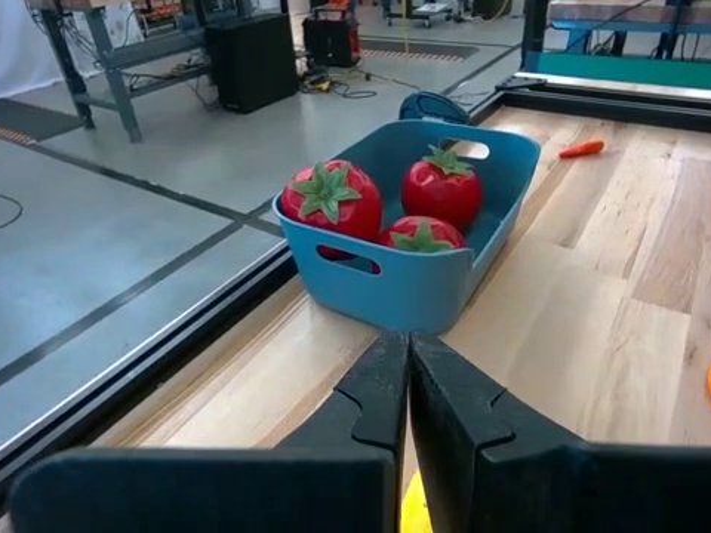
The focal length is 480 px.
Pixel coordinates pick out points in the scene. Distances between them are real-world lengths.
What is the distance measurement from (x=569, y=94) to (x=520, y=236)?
1.316 ft

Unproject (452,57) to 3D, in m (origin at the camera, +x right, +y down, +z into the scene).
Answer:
(0.951, -2.046, 4.663)

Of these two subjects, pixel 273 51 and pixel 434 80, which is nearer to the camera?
pixel 273 51

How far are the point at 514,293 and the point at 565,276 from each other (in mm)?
48

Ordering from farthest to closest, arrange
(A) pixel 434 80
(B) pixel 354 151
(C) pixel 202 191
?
1. (A) pixel 434 80
2. (C) pixel 202 191
3. (B) pixel 354 151

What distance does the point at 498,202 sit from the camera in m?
0.429

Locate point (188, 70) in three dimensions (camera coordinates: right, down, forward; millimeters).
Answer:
(-1295, -1529, 3761)

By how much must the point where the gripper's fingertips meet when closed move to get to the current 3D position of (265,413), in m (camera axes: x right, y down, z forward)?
(-0.066, 0.068, 0.176)

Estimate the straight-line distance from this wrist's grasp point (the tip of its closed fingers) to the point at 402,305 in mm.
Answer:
190

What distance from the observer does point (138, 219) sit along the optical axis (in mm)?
2423

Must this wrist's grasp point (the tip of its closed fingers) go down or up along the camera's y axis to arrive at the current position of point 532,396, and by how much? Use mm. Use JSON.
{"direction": "down", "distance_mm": 57}

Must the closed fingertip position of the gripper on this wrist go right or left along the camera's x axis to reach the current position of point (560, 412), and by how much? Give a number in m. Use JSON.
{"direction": "right", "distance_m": 0.105}

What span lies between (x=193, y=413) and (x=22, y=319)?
1.934 m

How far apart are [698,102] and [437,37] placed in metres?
5.201

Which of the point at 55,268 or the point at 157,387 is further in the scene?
the point at 55,268

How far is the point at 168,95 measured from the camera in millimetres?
4192

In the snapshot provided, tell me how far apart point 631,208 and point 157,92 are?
4539mm

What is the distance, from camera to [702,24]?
4.450 ft

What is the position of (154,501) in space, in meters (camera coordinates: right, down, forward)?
(-0.015, 0.017, 0.035)

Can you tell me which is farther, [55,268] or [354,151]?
[55,268]

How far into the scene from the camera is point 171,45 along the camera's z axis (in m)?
3.526

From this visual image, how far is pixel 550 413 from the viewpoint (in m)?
0.270

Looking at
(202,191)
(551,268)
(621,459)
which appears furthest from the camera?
(202,191)

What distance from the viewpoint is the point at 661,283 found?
13.99 inches

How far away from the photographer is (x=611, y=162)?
0.530 meters

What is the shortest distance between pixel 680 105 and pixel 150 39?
3752 mm

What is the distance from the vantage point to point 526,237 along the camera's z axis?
0.420m
